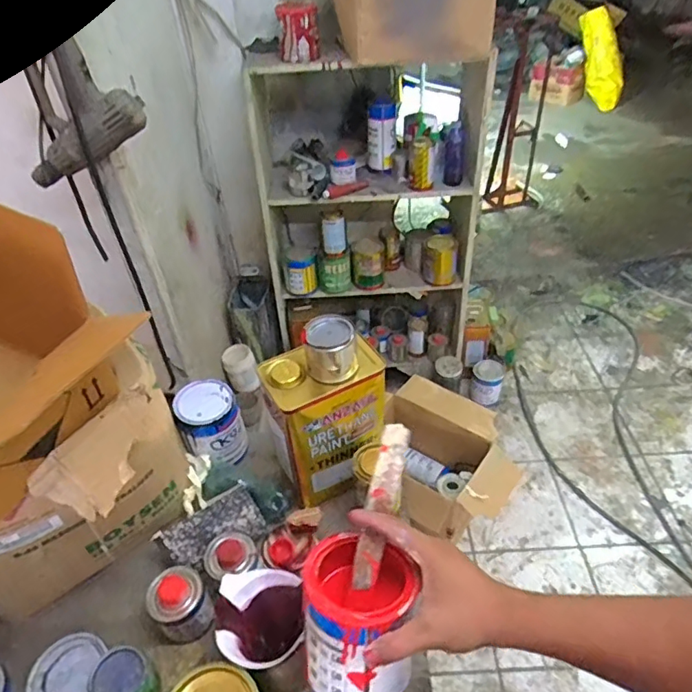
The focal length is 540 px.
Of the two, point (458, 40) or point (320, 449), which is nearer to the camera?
point (320, 449)

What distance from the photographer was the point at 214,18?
4.963ft

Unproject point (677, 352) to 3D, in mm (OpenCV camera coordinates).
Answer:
(1397, 28, 2261)

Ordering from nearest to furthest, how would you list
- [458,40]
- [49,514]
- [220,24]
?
[49,514]
[458,40]
[220,24]

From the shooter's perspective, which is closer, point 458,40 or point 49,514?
point 49,514

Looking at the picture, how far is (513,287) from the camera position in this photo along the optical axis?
2.596 metres

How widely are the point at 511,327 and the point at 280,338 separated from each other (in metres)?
1.010

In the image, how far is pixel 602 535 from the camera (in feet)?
5.262

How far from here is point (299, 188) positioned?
5.235 feet

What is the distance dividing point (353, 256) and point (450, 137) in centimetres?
46.1

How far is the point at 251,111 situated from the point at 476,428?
1.094 metres

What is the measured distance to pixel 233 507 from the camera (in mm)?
827

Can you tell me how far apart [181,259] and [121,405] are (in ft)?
2.593

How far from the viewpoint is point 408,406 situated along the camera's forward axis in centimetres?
165.5

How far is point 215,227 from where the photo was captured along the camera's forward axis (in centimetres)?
181.0

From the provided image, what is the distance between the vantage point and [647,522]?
162.5 centimetres

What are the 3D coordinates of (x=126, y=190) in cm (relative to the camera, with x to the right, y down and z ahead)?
(-44.6, -31.6, 109.0)

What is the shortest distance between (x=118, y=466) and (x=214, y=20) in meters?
1.368

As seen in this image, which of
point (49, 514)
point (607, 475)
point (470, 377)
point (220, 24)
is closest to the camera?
point (49, 514)

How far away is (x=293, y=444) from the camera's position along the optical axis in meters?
0.776

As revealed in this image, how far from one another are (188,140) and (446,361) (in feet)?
3.671

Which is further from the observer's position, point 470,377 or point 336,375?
point 470,377

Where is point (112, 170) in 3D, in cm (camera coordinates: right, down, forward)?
(-45.3, -34.1, 103.9)
